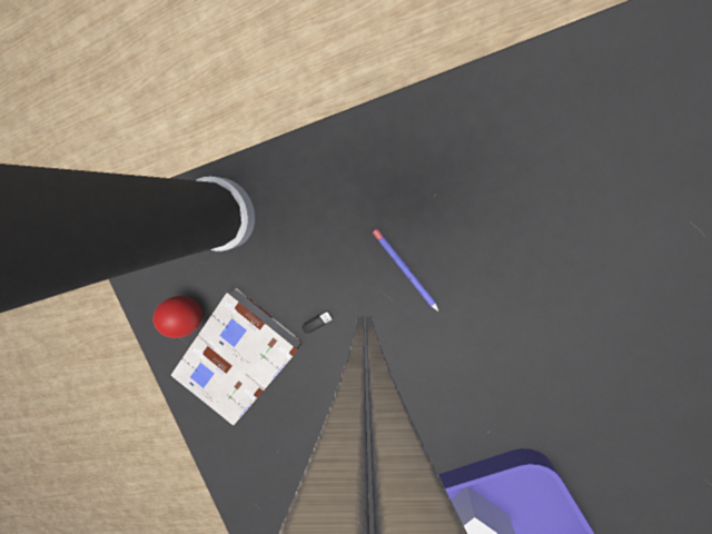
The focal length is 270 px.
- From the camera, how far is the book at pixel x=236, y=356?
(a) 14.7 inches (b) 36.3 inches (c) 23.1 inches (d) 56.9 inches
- (a) 14.7 inches
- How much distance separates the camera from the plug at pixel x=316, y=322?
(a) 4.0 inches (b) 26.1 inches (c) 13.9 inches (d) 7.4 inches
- (c) 13.9 inches
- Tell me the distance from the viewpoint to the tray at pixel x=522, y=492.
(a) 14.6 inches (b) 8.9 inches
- (a) 14.6 inches
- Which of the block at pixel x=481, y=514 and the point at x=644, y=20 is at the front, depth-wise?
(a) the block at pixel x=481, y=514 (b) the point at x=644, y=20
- (b) the point at x=644, y=20
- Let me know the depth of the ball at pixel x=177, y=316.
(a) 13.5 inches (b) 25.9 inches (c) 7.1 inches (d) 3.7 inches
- (a) 13.5 inches
